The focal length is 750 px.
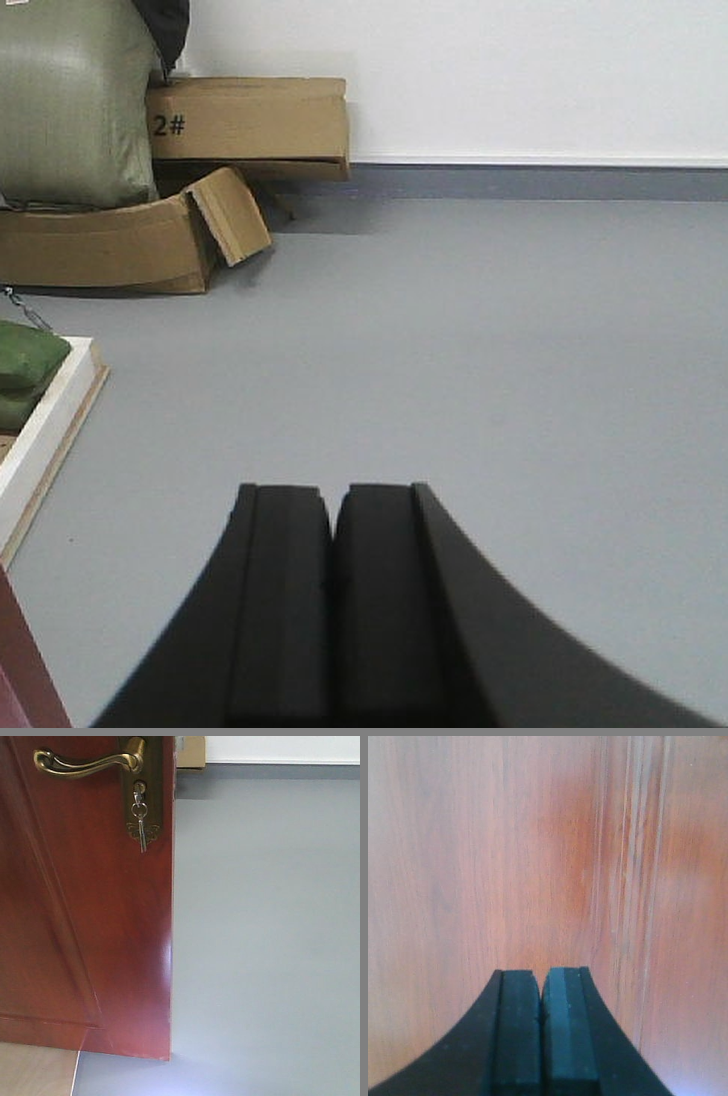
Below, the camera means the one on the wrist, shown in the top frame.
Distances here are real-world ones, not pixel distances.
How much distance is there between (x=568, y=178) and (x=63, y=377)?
153.1cm

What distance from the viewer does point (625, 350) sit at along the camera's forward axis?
5.512 ft

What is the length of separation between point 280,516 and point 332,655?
0.091 ft

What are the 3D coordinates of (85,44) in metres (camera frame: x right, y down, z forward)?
(-0.606, -0.696, 1.596)

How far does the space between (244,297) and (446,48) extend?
0.875 metres

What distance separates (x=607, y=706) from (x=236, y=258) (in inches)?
69.42

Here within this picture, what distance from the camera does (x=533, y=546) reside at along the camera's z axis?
4.105 ft

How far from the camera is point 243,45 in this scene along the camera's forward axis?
2029 mm

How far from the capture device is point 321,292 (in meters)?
1.861

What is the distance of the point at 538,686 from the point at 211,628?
1.54 inches

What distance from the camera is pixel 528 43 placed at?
6.517 ft

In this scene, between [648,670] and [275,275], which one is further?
[275,275]

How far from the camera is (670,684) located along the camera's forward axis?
1.047 metres

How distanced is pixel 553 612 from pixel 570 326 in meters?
0.772

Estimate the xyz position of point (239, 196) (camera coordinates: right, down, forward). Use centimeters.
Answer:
(-31.8, -43.1, 190.2)

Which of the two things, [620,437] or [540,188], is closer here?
[620,437]

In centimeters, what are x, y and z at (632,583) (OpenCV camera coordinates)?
(41.4, 34.0, 119.9)

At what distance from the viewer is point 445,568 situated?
0.334 feet

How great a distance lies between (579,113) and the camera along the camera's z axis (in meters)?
2.103

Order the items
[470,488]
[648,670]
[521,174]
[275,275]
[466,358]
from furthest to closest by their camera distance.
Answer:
1. [521,174]
2. [275,275]
3. [466,358]
4. [470,488]
5. [648,670]

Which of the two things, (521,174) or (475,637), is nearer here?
(475,637)

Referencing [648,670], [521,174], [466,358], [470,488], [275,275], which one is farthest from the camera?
[521,174]

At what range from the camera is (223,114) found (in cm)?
186.9
